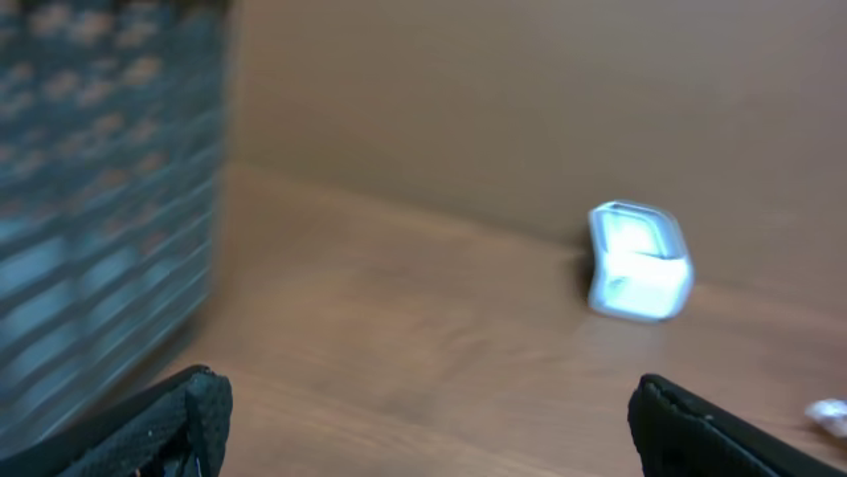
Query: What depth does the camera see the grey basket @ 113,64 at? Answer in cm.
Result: The grey basket @ 113,64 sits about 17.8 cm away.
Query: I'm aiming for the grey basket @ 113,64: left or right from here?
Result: I'd say left.
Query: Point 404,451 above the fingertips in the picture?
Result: No.
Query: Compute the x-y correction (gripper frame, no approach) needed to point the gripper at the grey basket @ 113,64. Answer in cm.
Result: It's 13.0 cm left and 6.0 cm up in the gripper's frame.
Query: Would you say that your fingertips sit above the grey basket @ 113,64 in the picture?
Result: No.
